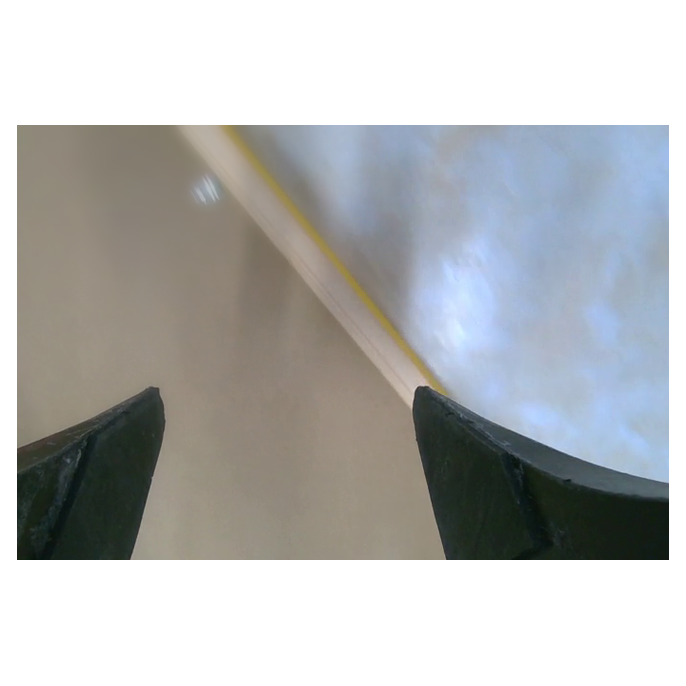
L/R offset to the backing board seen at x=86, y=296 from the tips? I'd say 11.6 centimeters left.
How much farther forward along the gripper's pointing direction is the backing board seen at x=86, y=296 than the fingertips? Close to 8.7 centimeters.
